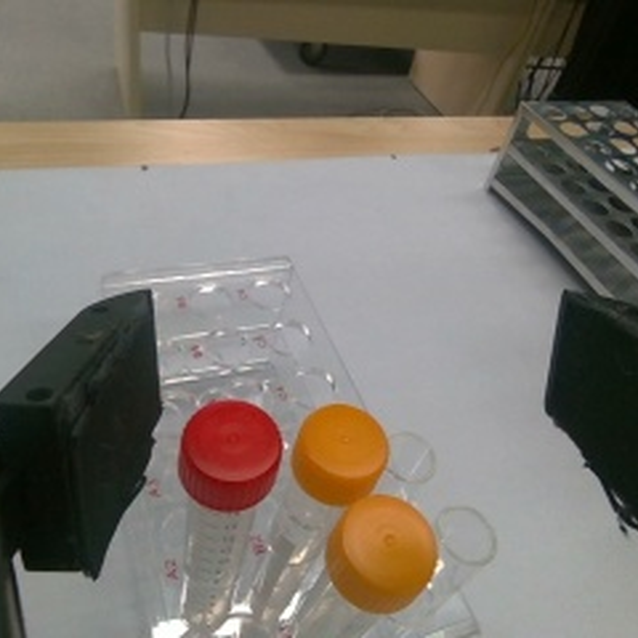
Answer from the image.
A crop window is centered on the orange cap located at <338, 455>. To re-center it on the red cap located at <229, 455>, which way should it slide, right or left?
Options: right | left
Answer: left
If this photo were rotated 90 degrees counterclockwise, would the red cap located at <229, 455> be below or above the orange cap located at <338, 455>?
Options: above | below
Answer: below
